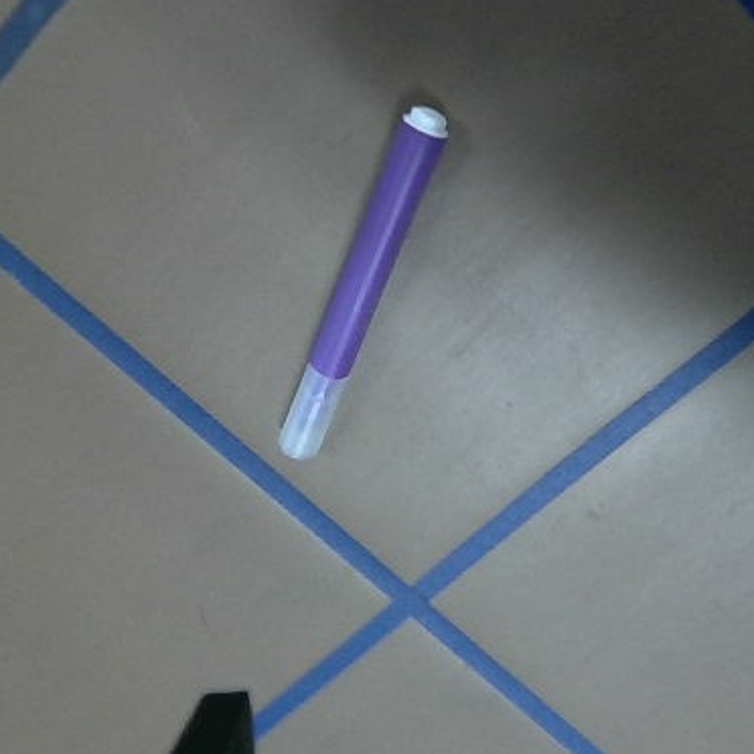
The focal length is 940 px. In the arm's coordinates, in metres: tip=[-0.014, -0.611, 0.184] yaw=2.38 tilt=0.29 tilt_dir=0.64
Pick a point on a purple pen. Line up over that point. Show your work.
Purple pen: pixel (422, 128)
Spot straight below the gripper: (531, 326)
Offset right in the image ≈ -0.035 m
Offset up in the image ≈ 0.070 m
Image right, in the arm's axes = (cos(yaw), sin(yaw)) = (cos(2.38), sin(2.38)) = (-0.724, 0.690)
Image up, in the arm's axes = (-sin(yaw), cos(yaw)) = (-0.690, -0.724)
Move = offset right × image right + offset up × image up = -0.035 × (-0.724, 0.690) + 0.070 × (-0.690, -0.724) = (-0.023, -0.075) m
New position = tip + move = (-0.014, -0.611) + (-0.023, -0.075) = (-0.037, -0.686) m
Distance to move = √((-0.023)² + (-0.075)²) = 0.078 m
Already lined up (within 0.02 m)? 0.078 ≥ 0.02, so no
